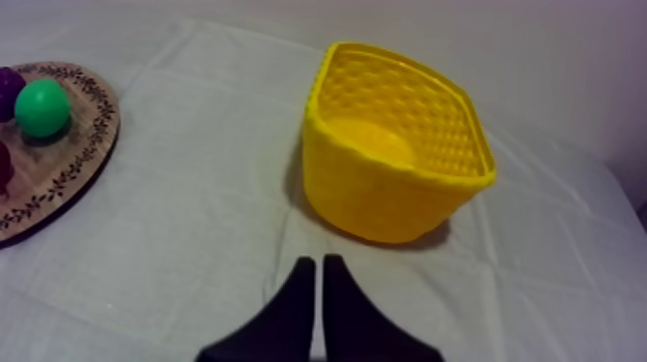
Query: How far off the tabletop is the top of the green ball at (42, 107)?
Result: Around 5.5 centimeters.
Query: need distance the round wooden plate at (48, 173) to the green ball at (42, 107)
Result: Around 6.7 centimeters.
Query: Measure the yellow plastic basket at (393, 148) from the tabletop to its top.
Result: Around 10.7 centimeters.
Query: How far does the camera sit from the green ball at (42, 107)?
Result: Around 28.0 centimeters.
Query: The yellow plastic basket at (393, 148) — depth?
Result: Around 47.0 centimeters.
